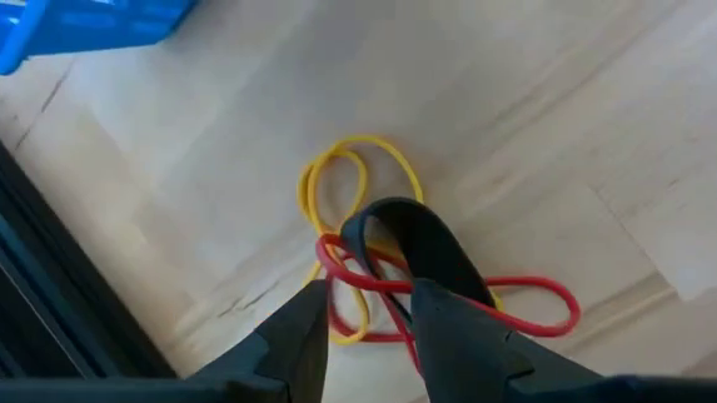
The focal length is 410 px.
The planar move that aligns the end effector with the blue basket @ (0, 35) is 3.8 in left and 2.6 in up.
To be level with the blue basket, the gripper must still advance 0.6 in.
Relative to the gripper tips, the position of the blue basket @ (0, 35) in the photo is higher.
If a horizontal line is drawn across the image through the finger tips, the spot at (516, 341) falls below it.
